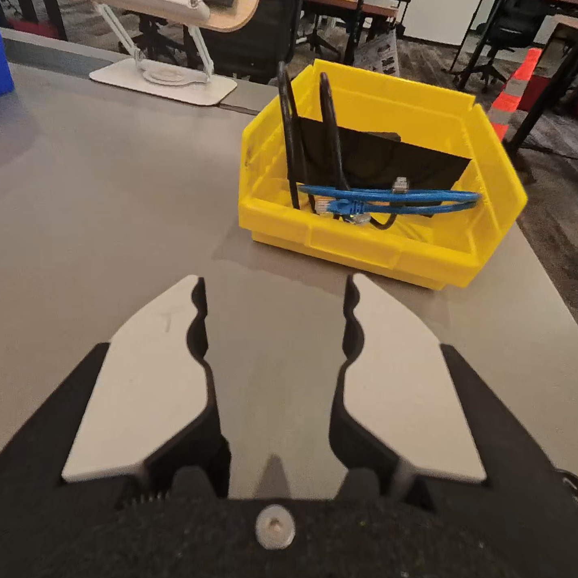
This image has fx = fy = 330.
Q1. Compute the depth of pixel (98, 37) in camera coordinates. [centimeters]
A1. 311.8 cm

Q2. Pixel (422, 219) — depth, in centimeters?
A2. 40.0 cm

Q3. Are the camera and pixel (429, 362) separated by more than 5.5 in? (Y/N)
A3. N

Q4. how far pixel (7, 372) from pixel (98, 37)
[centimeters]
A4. 412.6 cm

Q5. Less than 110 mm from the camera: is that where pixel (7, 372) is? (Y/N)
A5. N

